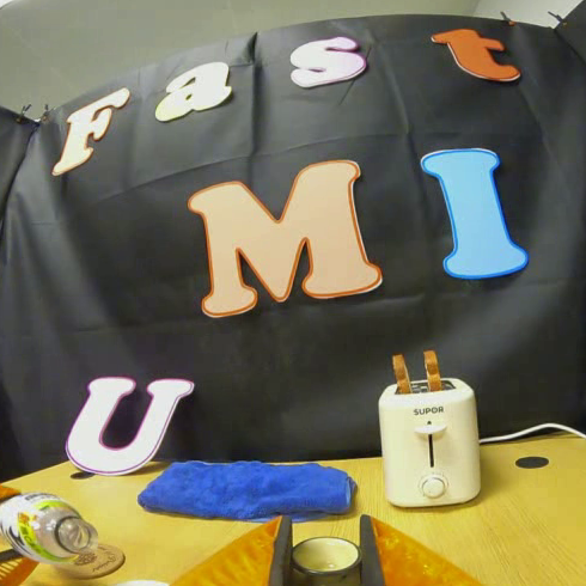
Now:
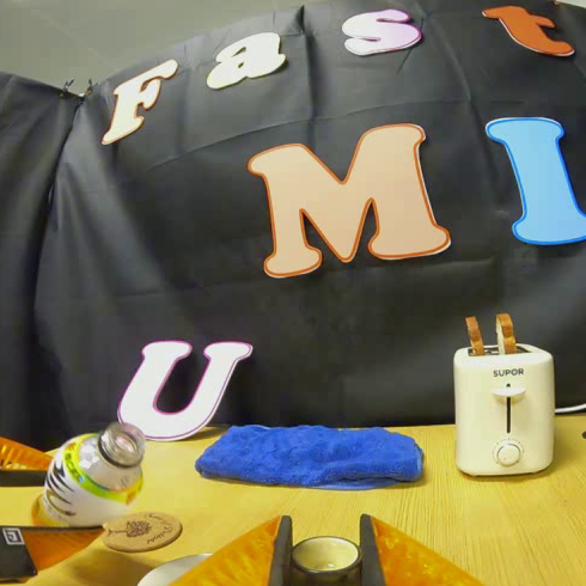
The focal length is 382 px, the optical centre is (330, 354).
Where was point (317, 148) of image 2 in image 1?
[255, 186]
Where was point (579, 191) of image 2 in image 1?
[512, 223]
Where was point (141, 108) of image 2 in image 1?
[91, 138]
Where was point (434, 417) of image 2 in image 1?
[367, 451]
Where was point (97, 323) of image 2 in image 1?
[44, 358]
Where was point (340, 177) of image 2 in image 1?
[276, 216]
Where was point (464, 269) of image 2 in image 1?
[395, 306]
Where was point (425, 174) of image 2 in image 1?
[358, 211]
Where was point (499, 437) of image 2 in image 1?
[423, 471]
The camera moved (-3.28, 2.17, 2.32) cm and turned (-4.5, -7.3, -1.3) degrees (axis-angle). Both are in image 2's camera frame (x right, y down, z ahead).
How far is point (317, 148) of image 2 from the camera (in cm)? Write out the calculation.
Match in image 1: (255, 186)
Lens distortion: too large to triangulate
Depth by eye ≈ 74.2 cm
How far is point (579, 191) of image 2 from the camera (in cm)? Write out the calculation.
Match in image 1: (512, 223)
Lens distortion: too large to triangulate
Depth by eye ≈ 56.3 cm
